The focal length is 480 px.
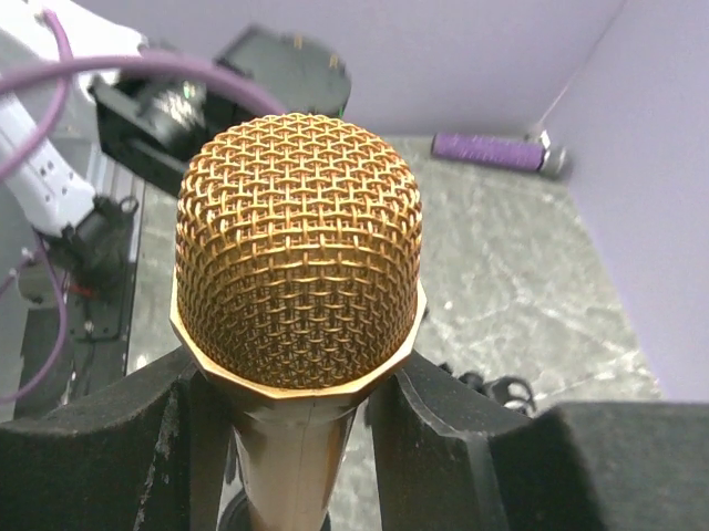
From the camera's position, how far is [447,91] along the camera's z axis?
2.741ft

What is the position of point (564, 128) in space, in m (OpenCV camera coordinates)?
(0.372, -0.244, 0.879)

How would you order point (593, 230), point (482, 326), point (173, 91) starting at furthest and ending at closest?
1. point (593, 230)
2. point (482, 326)
3. point (173, 91)

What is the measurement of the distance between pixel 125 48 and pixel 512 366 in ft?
1.922

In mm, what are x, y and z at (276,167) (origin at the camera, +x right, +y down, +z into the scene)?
(-13, -16, 79)

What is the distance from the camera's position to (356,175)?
80 mm

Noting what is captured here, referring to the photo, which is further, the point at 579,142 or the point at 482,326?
the point at 579,142

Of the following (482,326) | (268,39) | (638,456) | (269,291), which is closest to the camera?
(638,456)

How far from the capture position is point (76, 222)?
50.3 centimetres

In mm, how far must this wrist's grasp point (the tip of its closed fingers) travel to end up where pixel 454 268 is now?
611

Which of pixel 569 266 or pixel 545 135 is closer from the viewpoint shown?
pixel 569 266

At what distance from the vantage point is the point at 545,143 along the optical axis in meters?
0.921

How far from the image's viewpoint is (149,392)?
80 mm

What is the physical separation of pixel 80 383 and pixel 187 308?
57.1 centimetres

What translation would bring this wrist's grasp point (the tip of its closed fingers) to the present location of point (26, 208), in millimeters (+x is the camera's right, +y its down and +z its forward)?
(-326, -77, 325)

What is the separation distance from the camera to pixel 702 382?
633 mm

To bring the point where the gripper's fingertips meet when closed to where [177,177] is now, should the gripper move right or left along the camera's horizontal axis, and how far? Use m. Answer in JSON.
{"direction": "left", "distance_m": 0.093}

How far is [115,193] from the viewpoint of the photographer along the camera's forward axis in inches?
27.74

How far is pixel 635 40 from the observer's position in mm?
724

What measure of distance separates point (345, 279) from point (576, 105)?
2.967ft

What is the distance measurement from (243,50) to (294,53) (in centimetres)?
2.6

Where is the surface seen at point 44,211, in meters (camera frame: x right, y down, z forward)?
(-0.318, -0.055, 0.470)

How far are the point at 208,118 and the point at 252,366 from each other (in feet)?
0.731

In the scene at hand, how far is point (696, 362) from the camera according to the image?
2.104 ft

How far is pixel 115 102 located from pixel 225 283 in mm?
249

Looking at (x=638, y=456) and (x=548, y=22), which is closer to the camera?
(x=638, y=456)

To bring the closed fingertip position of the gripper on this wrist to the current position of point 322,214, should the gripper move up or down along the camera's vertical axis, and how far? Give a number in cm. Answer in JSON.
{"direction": "up", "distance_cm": 2.6}
